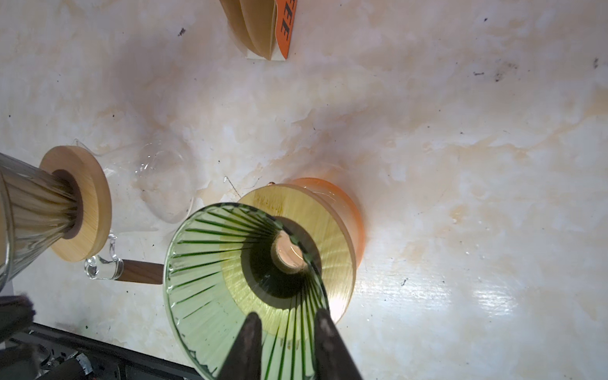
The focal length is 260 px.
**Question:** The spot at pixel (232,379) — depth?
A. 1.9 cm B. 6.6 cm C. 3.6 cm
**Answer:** B

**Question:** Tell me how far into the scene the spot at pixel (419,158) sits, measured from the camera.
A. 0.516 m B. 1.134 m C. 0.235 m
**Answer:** C

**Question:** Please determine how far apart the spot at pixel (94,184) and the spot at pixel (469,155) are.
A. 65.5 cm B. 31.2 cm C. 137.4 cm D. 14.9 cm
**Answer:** B

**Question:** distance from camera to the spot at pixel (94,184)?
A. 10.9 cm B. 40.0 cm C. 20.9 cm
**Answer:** C

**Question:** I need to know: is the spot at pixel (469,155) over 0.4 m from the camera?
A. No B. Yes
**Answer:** A

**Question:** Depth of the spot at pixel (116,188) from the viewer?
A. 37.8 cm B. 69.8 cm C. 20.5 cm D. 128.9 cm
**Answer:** A

